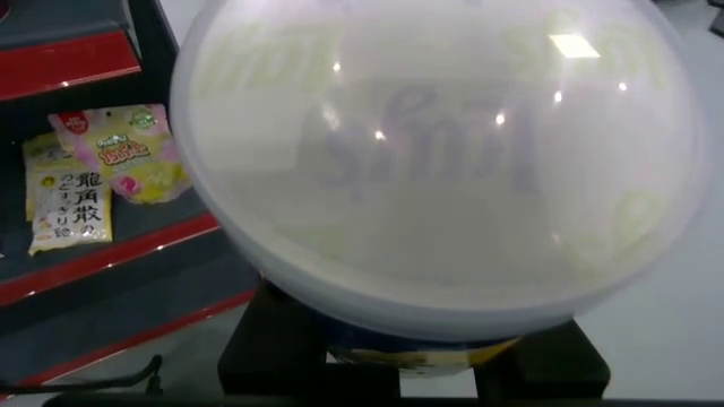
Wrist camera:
Prompt: Is the surface at (155, 139) less than 20 inches away from where the picture was taken? Yes or no?
Response: no

Prompt: The surface at (152, 227) to the surface at (155, 139), how far? Answer in a sentence.
Response: The actual distance between the surface at (152, 227) and the surface at (155, 139) is close to 7.4 inches.

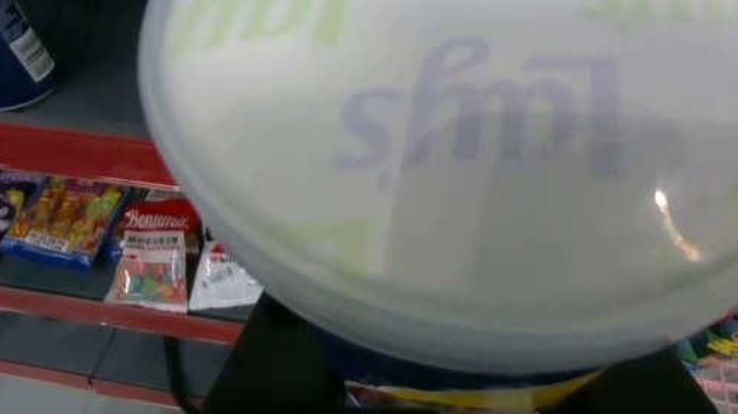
Prompt: Is the surface at (89, 5) less than 40 inches away from where the picture was taken? Yes or no?
Response: yes

Prompt: The surface at (74, 311) to the surface at (59, 410), how far? Answer in a sentence.
Response: The actual distance between the surface at (74, 311) and the surface at (59, 410) is close to 19.6 inches.

